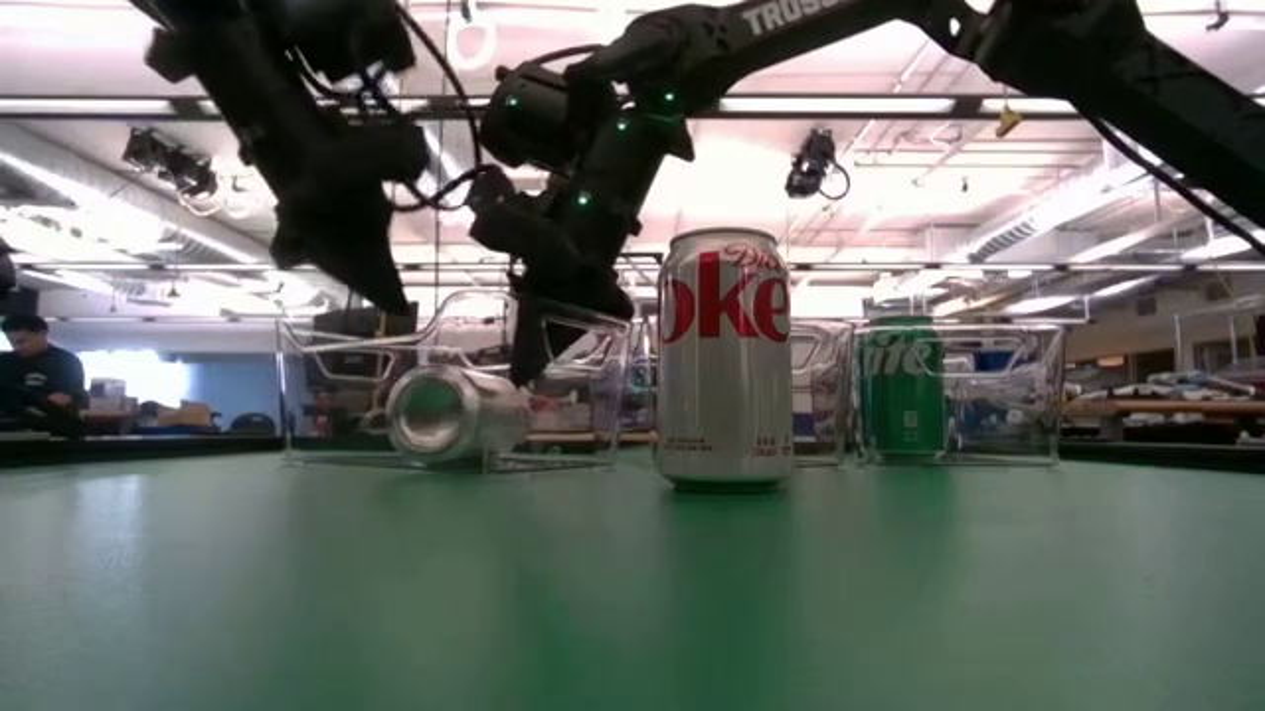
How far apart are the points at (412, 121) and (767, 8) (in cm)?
26.2
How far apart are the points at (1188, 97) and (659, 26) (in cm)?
32.7
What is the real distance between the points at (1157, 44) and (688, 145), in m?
0.290
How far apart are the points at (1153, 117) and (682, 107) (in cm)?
29.9
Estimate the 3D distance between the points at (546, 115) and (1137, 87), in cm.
37.5
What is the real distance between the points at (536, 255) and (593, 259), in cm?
7.3
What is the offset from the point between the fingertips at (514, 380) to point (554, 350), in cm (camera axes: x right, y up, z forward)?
2.8, 2.1, 0.1
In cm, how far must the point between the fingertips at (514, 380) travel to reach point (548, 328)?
4.9
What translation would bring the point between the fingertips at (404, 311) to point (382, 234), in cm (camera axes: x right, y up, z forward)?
-0.8, 5.1, -2.1
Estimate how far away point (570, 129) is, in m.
0.465
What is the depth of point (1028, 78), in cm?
43.9
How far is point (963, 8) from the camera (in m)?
0.469
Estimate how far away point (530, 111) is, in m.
0.461
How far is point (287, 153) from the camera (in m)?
0.411
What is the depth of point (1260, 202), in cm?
39.1
